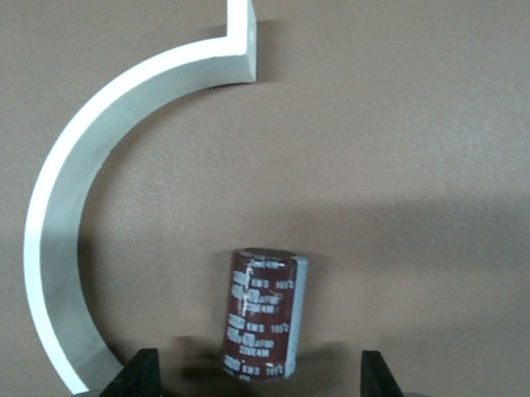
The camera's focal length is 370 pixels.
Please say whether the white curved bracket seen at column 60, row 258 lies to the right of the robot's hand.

nope

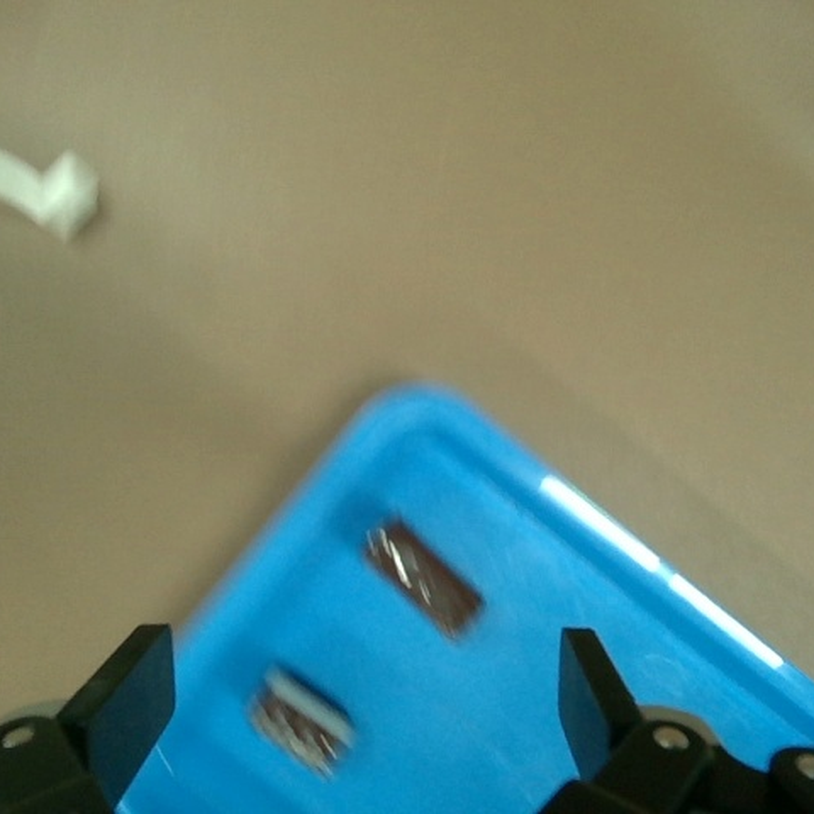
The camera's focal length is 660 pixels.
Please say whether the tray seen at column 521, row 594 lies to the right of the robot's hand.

yep

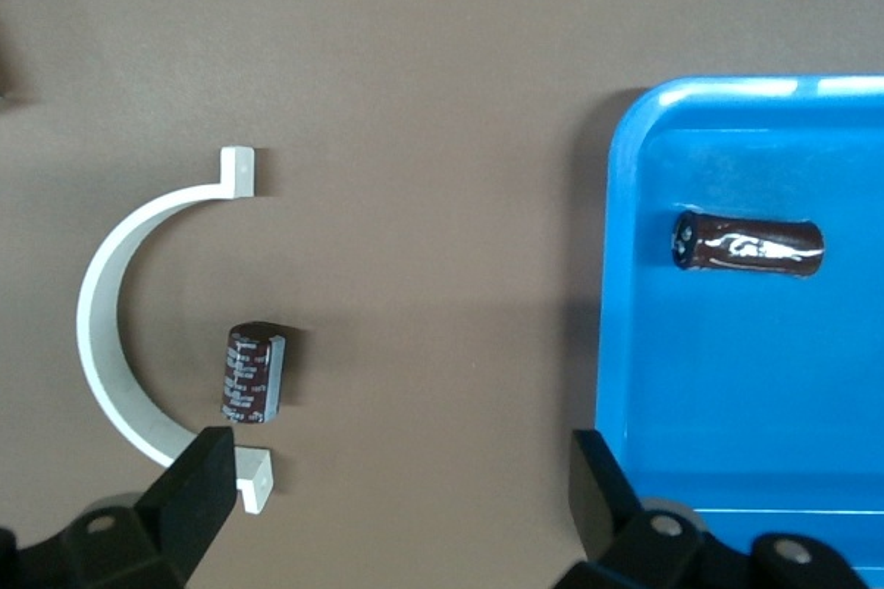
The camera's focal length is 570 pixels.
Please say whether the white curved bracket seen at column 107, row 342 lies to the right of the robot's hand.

nope

